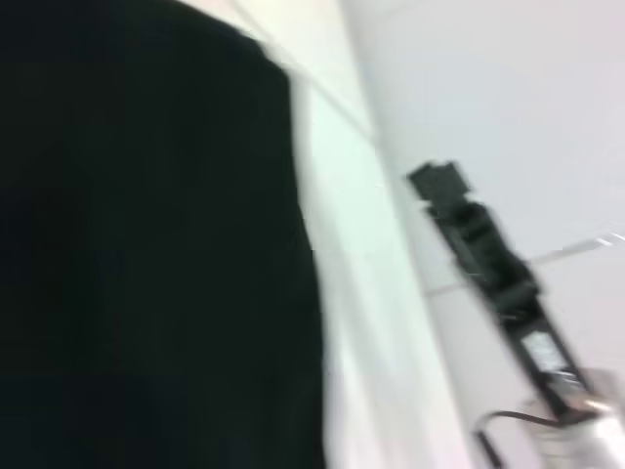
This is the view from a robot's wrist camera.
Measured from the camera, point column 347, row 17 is 729 mm away.
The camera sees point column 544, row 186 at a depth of 616 mm.
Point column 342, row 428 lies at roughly 333 mm from the camera.
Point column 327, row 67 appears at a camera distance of 573 mm.
